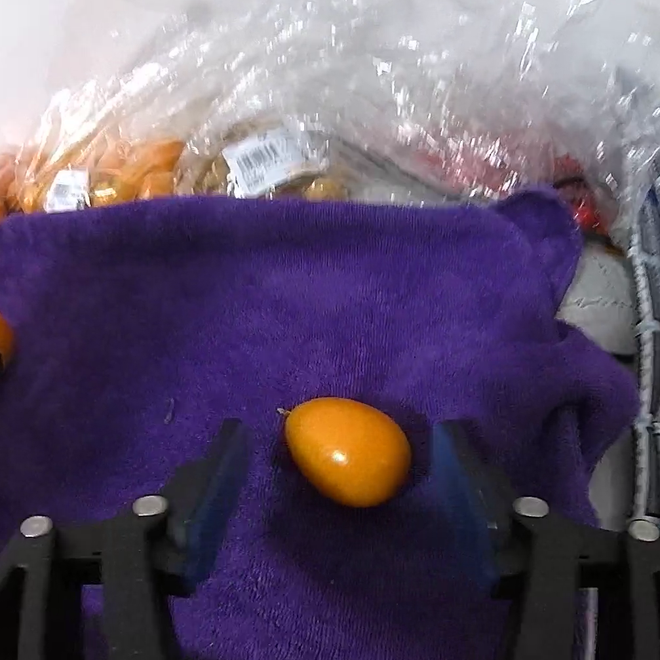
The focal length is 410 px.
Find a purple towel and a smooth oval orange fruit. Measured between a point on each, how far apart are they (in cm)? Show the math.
Purple towel: pixel (330, 617), depth ≈ 10.2 cm
Smooth oval orange fruit: pixel (345, 445), depth ≈ 11.2 cm
Difference in the image plane ≈ 5.7 cm
Depth difference = 11.2 − 10.2 = 1.0 cm
Distance = √(difference in the image plane² + depth difference²) = √(5.7² + 1.0²) = 5.8 cm
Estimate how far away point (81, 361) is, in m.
0.17
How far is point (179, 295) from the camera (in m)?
0.19
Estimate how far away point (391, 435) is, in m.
0.11
